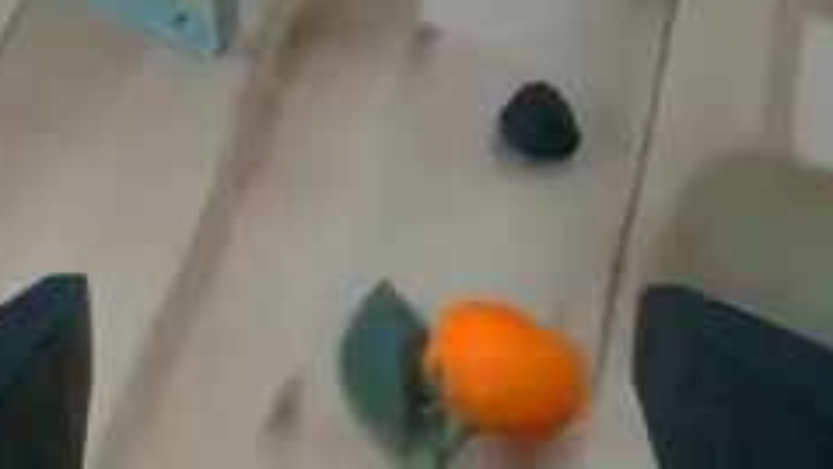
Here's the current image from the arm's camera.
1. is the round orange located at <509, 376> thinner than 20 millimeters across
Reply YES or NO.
NO
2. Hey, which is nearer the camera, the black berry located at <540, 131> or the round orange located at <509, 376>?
the round orange
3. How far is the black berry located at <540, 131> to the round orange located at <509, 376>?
99 millimeters
